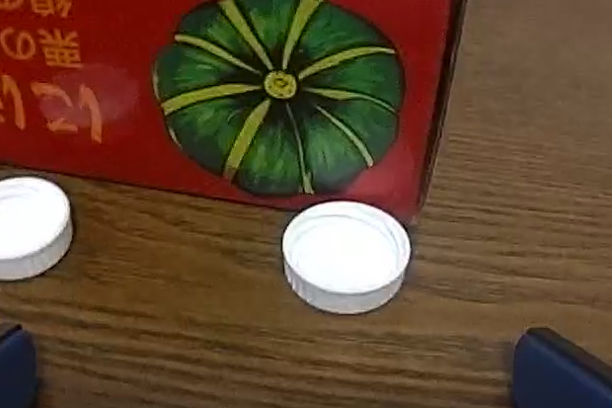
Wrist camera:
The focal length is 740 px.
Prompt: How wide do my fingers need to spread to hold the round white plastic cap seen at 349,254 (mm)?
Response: That'd be about 30 mm.

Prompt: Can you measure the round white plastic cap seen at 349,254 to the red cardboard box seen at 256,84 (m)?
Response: Looks like 0.045 m.

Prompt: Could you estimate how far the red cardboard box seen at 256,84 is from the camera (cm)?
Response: Its depth is about 16.9 cm.

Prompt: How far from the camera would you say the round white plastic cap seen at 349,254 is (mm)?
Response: Depth: 171 mm.

